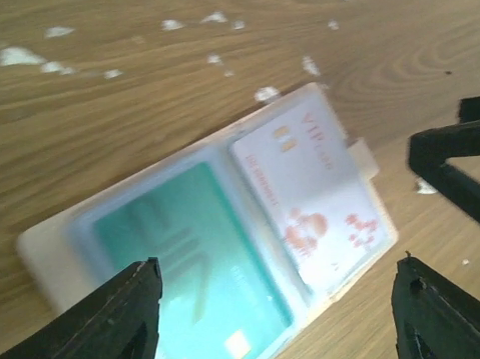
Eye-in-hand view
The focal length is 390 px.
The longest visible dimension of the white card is 87 millimetres.
